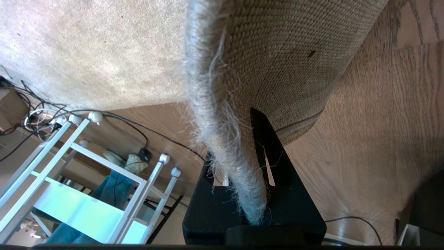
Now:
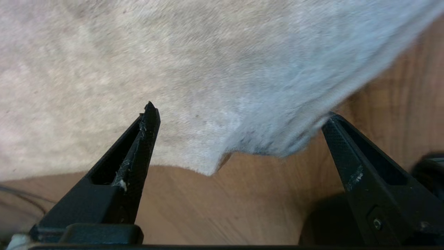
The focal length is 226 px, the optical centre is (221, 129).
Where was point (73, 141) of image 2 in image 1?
[160, 70]
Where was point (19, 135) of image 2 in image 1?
[117, 65]
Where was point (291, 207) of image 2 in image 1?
[409, 158]
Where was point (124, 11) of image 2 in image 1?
out of view
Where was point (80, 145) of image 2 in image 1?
[167, 75]
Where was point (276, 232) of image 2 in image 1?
[377, 185]
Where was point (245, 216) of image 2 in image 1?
[340, 162]
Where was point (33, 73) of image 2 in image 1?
out of view
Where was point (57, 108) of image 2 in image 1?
[142, 33]
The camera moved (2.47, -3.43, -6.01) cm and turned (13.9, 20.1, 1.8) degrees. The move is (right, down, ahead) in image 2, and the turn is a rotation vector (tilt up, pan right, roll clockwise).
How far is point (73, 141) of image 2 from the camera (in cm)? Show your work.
In image 1: (160, 70)
Lens distortion: small
Corrected for the turn = (160, 70) rotated by (-13.9, -20.1, -1.8) degrees = (64, 125)
Disparity in y = 125 - 141 = -16 px
Pixels from centre = 125 - 129 = -4 px
Depth = (focal length × move down - pixels from centre × move ahead) / disparity = (226 × (-3.43) - (-4) × (-6.01)) / (-16) = (-775.18 - 24.04) / (-16) = -799.22 / (-16) = 50.0 cm
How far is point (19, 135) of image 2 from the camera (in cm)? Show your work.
In image 1: (117, 65)
Lens distortion: small
Corrected for the turn = (117, 65) rotated by (-13.9, -20.1, -1.8) degrees = (3, 118)
Disparity in y = 118 - 135 = -17 px
Pixels from centre = 118 - 129 = -11 px
Depth = (focal length × move down - pixels from centre × move ahead) / disparity = (226 × (-3.43) - (-11) × (-6.01)) / (-17) = (-775.18 - 66.11) / (-17) = -841.29 / (-17) = 49.5 cm
